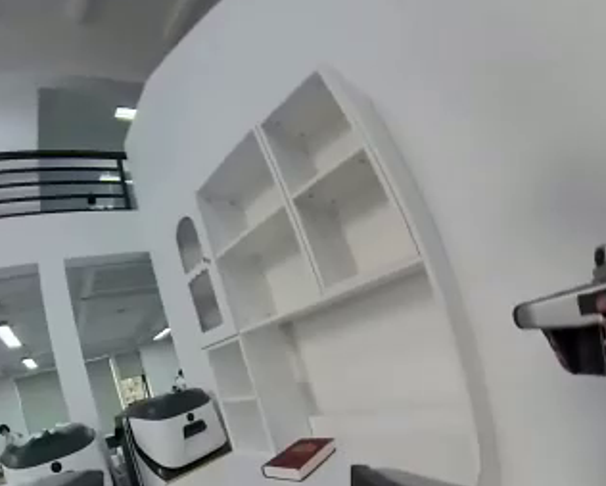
Seen from the camera, the spot at pixel (68, 81) lies at a depth of 2902 millimetres.
From the camera's viewpoint, the farther of the spot at pixel (177, 312) and the spot at pixel (246, 475) is the spot at pixel (177, 312).
The spot at pixel (397, 319) is at a depth of 959 millimetres.
The spot at pixel (328, 454) appears at a camera distance of 806 millimetres.
